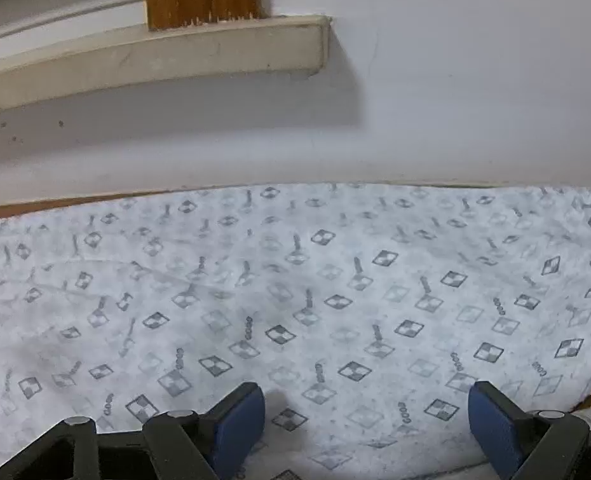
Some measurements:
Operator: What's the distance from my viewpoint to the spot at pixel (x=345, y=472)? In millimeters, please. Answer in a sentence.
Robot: From the lens, the spot at pixel (x=345, y=472) is about 136 mm away.
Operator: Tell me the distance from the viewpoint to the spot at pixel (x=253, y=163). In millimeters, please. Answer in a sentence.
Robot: The depth of the spot at pixel (x=253, y=163) is 317 mm.
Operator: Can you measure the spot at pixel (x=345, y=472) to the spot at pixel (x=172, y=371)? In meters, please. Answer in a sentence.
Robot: The Euclidean distance from the spot at pixel (x=345, y=472) to the spot at pixel (x=172, y=371) measures 0.074 m.
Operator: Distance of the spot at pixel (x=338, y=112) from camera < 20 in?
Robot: Yep.
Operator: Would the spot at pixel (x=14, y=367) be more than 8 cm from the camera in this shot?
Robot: Yep.
